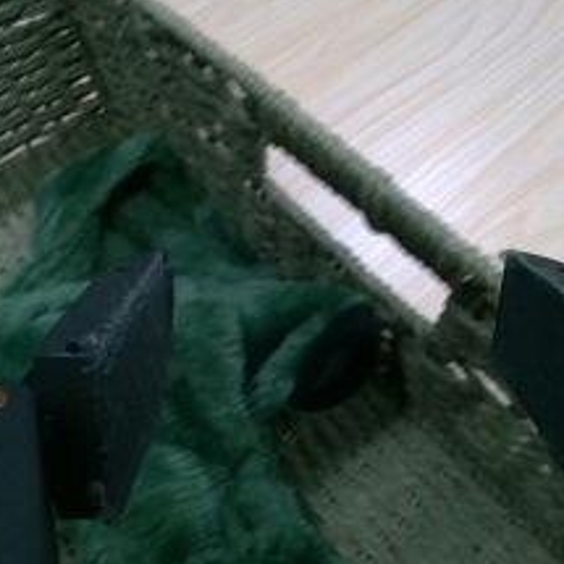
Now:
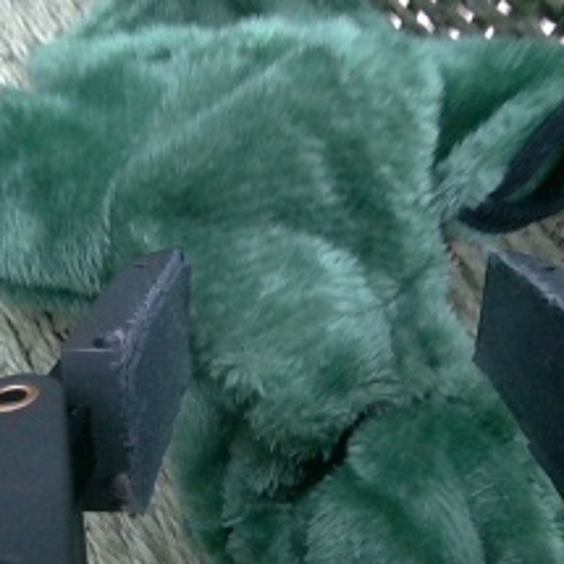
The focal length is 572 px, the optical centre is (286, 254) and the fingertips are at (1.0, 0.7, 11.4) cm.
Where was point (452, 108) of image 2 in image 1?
[253, 342]
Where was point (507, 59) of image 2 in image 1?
[288, 303]
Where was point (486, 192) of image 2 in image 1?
[286, 395]
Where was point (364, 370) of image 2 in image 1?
[196, 541]
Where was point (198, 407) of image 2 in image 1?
out of view
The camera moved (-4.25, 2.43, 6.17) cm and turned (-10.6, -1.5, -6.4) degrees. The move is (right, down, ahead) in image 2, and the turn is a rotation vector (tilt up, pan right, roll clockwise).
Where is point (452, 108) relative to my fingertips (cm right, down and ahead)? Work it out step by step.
In image 1: (253, 342)
Lens distortion: small
Corrected for the turn = (253, 342) rotated by (10.6, 1.5, 6.4) degrees = (265, 232)
Shift in x = 265 − 452 = -187 px
Pixels from centre = 265 − 286 = -21 px
Depth = (focal length × move right − pixels from centre × move ahead) / shift = (572 × (-4.25) − (-21) × 6.17) / (-187) = (-2431 − (-129.57)) / (-187) = -2301.43 / (-187) = 12.3 cm
Right of the camera = (x − centre x) × depth / focal length = (452 − 286) × 12.3 / 572 = 3.6 cm
Down from the camera = (y − centre y) × depth / focal length = (108 − 254) × 12.3 / 572 = -3.1 cm
From the fingertips = (right, down, depth) − fingertips = (3.6, -3.1, 12.3) − (1.0, 0.7, 11.4) = (2.6, -3.8, 0.9) cm
Between the fingers? no
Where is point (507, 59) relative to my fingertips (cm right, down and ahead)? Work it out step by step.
In image 1: (288, 303)
Lens distortion: small
Corrected for the turn = (288, 303) rotated by (10.6, 1.5, 6.4) degrees = (303, 198)
Shift in x = 303 − 507 = -204 px
Pixels from centre = 303 − 286 = 17 px
Depth = (focal length × move right − pixels from centre × move ahead) / shift = (572 × (-4.25) − 17 × 6.17) / (-204) = (-2431 − 104.89) / (-204) = -2535.89 / (-204) = 12.4 cm
Right of the camera = (x − centre x) × depth / focal length = (507 − 286) × 12.4 / 572 = 4.8 cm
Down from the camera = (y − centre y) × depth / focal length = (59 − 254) × 12.4 / 572 = -4.2 cm
From the fingertips = (right, down, depth) − fingertips = (4.8, -4.2, 12.4) − (1.0, 0.7, 11.4) = (3.8, -4.9, 1.0) cm
Between the fingers? no
